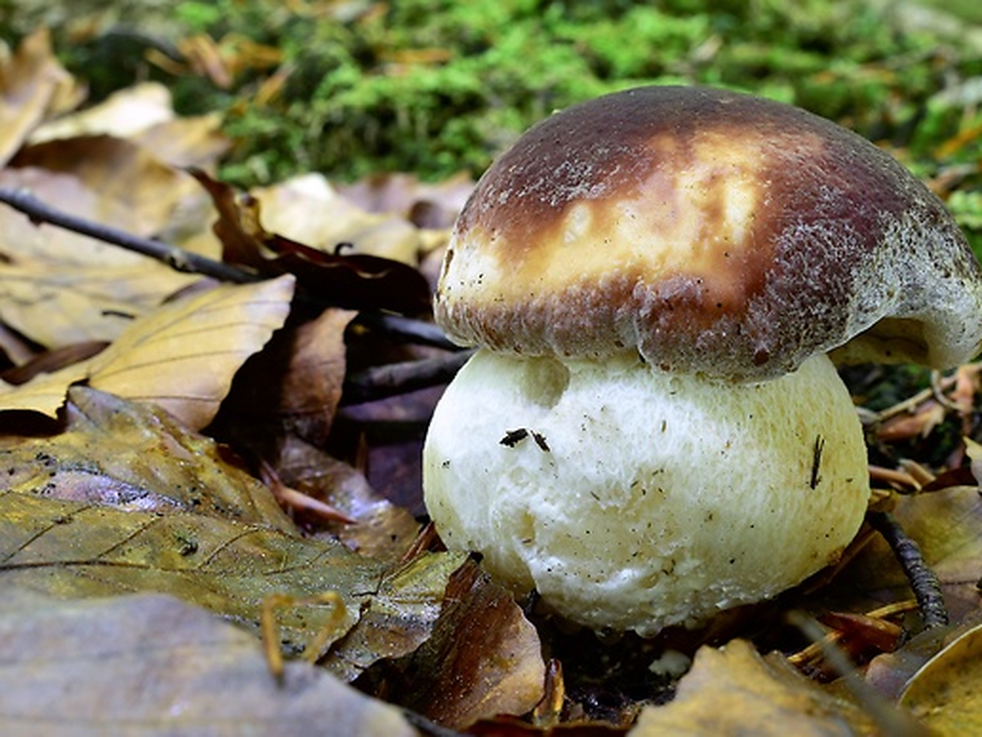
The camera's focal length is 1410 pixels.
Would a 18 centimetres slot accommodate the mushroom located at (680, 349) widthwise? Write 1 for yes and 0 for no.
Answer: 1
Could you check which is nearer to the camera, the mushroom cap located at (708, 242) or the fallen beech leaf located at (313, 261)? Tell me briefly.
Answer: The mushroom cap is nearer.
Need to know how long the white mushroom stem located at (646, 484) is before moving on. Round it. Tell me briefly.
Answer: It comes to about 7 centimetres.
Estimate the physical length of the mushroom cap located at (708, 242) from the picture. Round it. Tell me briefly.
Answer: Somewhere around 8 centimetres.
